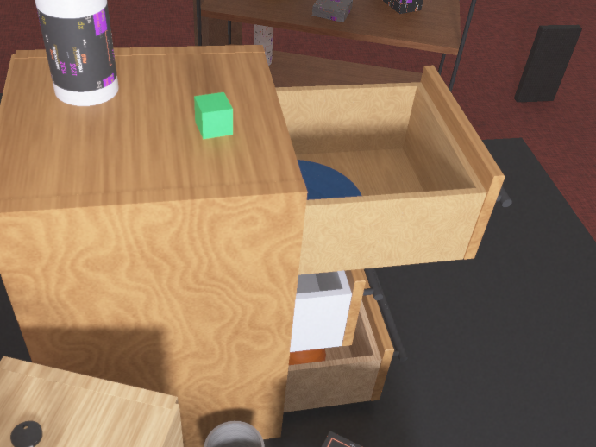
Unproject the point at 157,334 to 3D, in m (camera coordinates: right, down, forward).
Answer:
(-0.140, 0.111, 0.653)

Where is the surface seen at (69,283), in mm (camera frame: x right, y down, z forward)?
(-202, 53, 581)

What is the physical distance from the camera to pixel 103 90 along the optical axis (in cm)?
62.7

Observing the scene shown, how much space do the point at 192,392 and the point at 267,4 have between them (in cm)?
114.3

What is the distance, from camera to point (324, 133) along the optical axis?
0.798 m

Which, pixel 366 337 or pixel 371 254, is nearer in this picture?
pixel 371 254

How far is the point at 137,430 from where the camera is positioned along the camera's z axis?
0.520 meters

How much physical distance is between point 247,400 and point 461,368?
0.343 meters

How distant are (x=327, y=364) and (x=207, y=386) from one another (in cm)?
15.4

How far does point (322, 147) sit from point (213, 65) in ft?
0.595

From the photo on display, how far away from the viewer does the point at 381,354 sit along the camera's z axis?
2.658 feet

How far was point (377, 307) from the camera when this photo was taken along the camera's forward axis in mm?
844

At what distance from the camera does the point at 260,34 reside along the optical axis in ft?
5.928

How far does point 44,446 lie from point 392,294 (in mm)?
639

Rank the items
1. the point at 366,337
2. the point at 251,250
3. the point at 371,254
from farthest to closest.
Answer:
the point at 366,337 → the point at 371,254 → the point at 251,250

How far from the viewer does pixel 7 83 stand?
645mm

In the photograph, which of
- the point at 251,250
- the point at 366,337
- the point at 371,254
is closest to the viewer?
the point at 251,250

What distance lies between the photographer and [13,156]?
0.565m

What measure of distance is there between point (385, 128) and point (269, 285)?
285 mm

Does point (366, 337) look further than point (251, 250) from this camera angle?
Yes

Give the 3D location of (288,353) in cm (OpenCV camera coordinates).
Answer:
(-1.0, 14.3, 71.9)

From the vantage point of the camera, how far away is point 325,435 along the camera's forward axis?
85.2 cm
